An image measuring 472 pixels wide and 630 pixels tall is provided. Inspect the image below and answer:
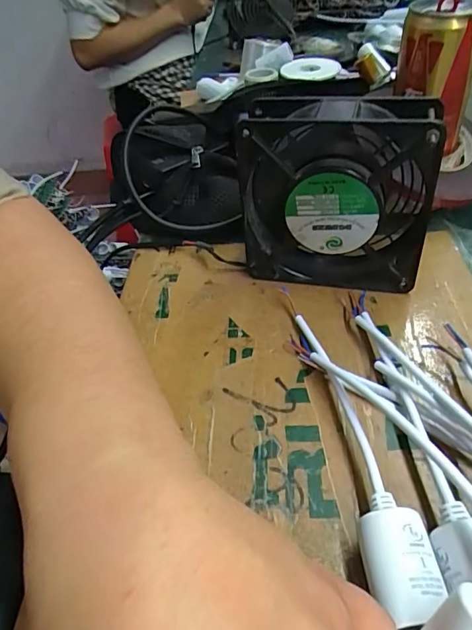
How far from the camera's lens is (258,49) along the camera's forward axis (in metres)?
0.61

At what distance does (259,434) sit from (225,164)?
25.3 centimetres

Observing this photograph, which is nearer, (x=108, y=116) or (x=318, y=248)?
(x=318, y=248)

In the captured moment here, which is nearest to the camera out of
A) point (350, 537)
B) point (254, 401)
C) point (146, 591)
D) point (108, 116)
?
point (146, 591)

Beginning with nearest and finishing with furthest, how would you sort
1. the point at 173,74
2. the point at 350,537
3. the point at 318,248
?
1. the point at 350,537
2. the point at 318,248
3. the point at 173,74

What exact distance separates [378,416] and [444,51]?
26.5 centimetres

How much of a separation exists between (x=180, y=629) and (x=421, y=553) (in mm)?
114

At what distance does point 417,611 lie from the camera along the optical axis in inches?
6.56

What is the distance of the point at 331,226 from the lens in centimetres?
30.8

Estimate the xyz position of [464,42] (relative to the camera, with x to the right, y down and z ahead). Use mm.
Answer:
(160, -190, 323)

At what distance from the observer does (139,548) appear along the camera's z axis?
4.71 inches

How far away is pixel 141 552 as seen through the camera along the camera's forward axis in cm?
11.9

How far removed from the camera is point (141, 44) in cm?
107.5

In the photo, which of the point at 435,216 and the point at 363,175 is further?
the point at 435,216

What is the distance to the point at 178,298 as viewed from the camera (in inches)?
13.71

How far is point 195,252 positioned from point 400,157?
0.590ft

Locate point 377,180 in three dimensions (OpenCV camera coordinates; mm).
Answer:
(86, -82, 282)

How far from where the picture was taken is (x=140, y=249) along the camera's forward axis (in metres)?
0.40

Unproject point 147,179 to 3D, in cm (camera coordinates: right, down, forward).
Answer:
(-8.0, -12.3, 41.8)

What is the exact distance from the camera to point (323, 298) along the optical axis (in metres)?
0.33

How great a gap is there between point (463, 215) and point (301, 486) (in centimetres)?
27.8

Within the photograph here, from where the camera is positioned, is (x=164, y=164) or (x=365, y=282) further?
(x=164, y=164)

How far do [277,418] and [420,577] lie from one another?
0.352 feet
